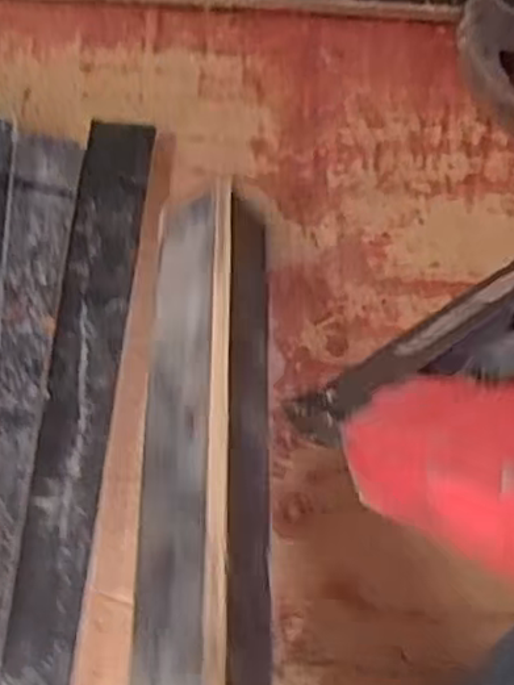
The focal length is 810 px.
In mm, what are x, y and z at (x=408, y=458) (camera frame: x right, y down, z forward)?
(72, 57, 393)

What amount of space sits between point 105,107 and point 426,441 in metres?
0.383

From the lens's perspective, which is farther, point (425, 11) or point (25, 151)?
point (425, 11)

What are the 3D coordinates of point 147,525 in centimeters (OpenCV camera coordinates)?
(-6.1, 10.2, 44.0)

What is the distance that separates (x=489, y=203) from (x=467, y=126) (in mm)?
68

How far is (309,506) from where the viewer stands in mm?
534

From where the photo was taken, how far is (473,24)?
2.174 feet

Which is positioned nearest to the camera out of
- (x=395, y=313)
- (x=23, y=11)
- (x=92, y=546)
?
(x=92, y=546)

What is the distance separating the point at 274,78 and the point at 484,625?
16.75 inches

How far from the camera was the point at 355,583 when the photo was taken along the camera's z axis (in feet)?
1.704

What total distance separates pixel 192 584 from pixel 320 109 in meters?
0.396

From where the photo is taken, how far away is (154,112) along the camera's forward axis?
64.2 cm

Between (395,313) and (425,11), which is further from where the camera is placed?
(425,11)

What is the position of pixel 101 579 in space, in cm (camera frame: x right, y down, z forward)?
(-10.1, 15.3, 50.1)

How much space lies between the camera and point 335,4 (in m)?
0.689

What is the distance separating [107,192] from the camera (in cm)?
59.2

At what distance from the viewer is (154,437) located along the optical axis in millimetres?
470

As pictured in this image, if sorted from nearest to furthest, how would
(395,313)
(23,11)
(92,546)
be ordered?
(92,546) → (395,313) → (23,11)

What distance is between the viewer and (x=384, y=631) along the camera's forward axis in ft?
1.665

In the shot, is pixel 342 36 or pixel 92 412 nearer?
pixel 92 412

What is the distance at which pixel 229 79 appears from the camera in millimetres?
663

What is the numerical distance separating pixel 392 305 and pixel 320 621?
0.748 ft

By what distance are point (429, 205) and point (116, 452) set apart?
0.962 ft
